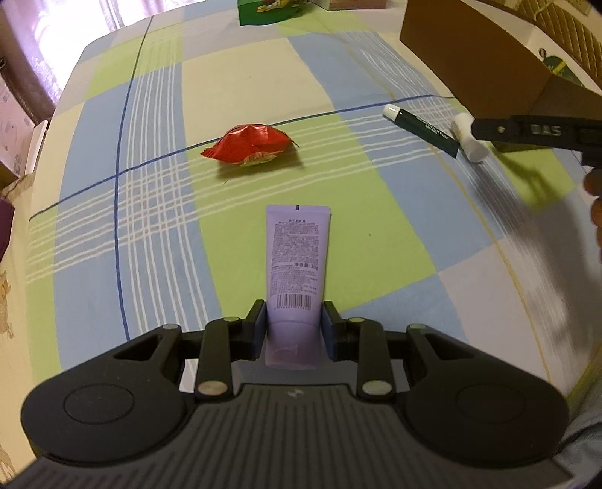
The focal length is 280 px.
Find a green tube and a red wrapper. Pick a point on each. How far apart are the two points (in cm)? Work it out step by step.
Green tube: at (421, 129), depth ≈ 23.0 cm
Red wrapper: at (250, 145), depth ≈ 19.3 cm
Gap across the image ≈ 15.5 cm
Depth gap = 23.0 - 19.3 = 3.7 cm
Total distance = √(gap across the image² + depth gap²) = √(15.5² + 3.7²) = 15.9 cm
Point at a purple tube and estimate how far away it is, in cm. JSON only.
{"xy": [297, 256], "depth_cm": 15.6}
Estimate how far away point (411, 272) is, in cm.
18.1
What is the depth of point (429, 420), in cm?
4.6
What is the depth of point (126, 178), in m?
0.21
